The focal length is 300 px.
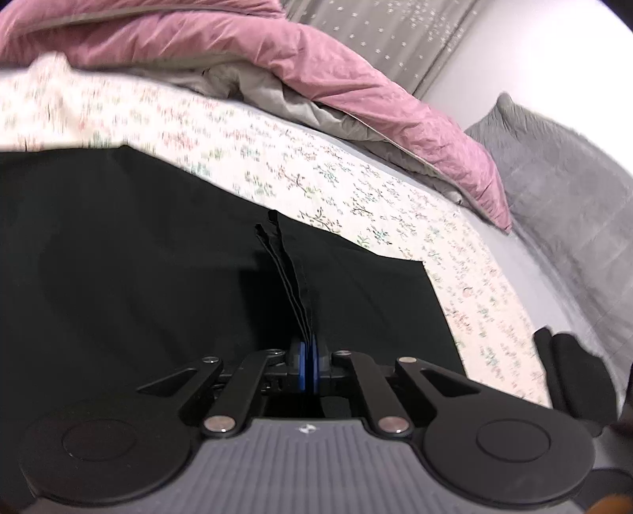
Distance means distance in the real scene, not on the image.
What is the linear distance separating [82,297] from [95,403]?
99 millimetres

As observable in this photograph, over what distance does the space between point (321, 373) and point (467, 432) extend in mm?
60

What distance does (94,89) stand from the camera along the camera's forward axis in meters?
0.31

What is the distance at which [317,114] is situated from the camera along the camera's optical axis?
56.0 cm

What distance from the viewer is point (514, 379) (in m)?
0.29

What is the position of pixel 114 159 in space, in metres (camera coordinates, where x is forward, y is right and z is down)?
(0.203, -0.166, -0.095)

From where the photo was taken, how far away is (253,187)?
30.7cm

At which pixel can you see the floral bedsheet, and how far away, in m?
(396, 206), 0.497 m

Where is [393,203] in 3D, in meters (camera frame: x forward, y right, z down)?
(0.500, 0.154, -0.118)

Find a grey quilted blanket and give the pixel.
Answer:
(562, 178)

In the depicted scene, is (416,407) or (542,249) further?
(542,249)

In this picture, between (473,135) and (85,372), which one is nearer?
(85,372)

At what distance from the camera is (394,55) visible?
1719 mm

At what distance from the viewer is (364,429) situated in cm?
5.8

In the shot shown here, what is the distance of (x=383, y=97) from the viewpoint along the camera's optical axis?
59.8 cm

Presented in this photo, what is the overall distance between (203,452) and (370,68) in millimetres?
800

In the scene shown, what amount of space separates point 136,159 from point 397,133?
599 millimetres

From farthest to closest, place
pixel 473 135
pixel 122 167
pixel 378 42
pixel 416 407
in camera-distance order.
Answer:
pixel 378 42 → pixel 473 135 → pixel 122 167 → pixel 416 407

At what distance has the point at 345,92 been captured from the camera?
0.56 meters
